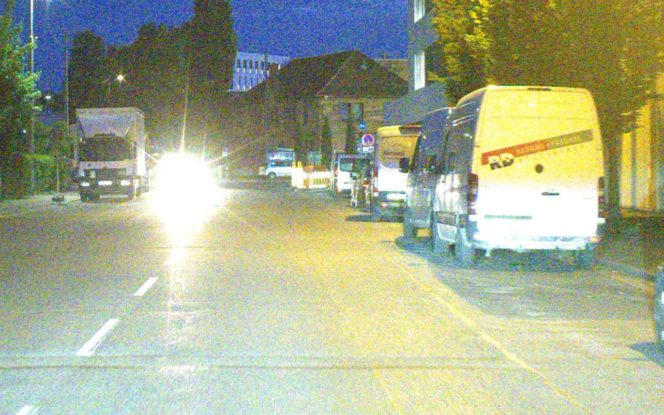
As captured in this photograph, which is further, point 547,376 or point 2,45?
point 2,45

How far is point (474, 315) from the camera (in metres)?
17.6

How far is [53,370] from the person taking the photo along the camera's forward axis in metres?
12.5

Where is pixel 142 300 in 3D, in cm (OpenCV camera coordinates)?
(-201, 98, 1883)

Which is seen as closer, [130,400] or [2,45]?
[130,400]

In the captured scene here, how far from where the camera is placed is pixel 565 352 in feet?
46.8

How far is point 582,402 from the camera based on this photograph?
11170mm

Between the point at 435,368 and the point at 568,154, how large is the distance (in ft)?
39.9

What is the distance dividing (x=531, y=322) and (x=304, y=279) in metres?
5.93

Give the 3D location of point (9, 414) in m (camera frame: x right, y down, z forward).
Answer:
(-1.90, 1.22, 10.41)

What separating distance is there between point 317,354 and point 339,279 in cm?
848

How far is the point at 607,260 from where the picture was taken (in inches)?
1075

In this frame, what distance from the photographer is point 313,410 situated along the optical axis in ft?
34.9

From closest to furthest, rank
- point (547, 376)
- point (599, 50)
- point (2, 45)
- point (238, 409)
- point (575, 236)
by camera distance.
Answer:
point (238, 409) < point (547, 376) < point (575, 236) < point (599, 50) < point (2, 45)

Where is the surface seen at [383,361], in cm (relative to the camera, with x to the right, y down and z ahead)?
(39, 115, 1336)

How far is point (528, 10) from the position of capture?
38.6 m

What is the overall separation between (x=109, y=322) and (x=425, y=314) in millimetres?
3217

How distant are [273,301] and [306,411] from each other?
8325 mm

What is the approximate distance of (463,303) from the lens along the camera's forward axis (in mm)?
19096

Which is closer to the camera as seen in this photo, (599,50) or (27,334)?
(27,334)

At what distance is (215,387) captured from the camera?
11.6 meters

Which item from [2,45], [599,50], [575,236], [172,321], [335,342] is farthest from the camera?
[2,45]

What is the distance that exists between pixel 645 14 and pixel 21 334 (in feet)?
78.8
